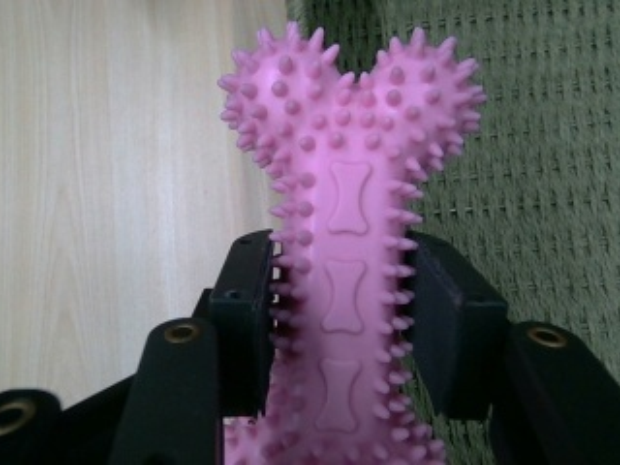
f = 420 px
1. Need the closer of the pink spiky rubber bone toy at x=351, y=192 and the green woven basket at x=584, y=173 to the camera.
the pink spiky rubber bone toy
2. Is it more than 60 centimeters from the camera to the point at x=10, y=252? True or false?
false
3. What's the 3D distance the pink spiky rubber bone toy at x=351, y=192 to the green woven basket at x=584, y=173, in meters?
0.250 meters
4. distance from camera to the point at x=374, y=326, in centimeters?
8.6 centimeters
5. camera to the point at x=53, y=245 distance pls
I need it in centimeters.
27.8 centimeters
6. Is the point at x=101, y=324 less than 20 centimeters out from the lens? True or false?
false
